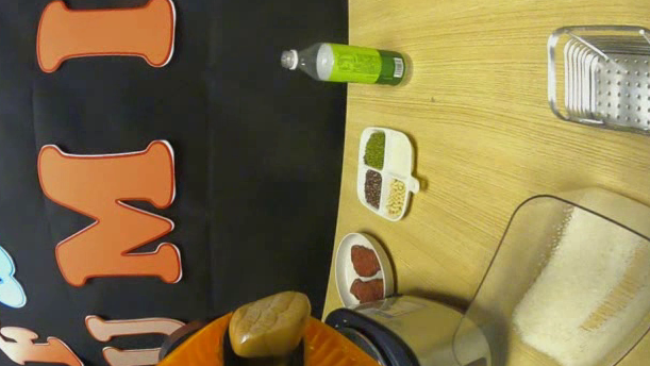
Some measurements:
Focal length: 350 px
From the camera, how far is the spot at (131, 360)?

By my estimate, the spot at (131, 360) is 77.9 cm from the camera.

In this image, which is closer: the spot at (425, 155) or the spot at (210, 354)?

When the spot at (425, 155) and the spot at (210, 354) are compared by distance to the camera, the closer is the spot at (210, 354).

I'd like to know the distance between the spot at (343, 4) and the spot at (210, 354).

The vector from the spot at (343, 4) to the spot at (210, 354) has a length of 80.9 cm.

What depth does the camera see the spot at (280, 242) at?

The distance from the camera to the spot at (280, 242) comes out to 82.6 cm.

Compare the spot at (456, 226) with the spot at (343, 4): which one is closer to the camera?

Between the spot at (456, 226) and the spot at (343, 4), the one closer to the camera is the spot at (456, 226).

If I'm looking through this camera, how far away is the spot at (534, 229)?

Looking through the camera, the spot at (534, 229) is about 33.9 cm away.

how far apart the spot at (534, 229) and the spot at (131, 360)

The distance of the spot at (534, 229) from the spot at (131, 360) is about 107.7 cm.

Can you measure the spot at (280, 242) to the spot at (456, 226)?

The spot at (280, 242) and the spot at (456, 226) sit about 47.5 cm from each other.

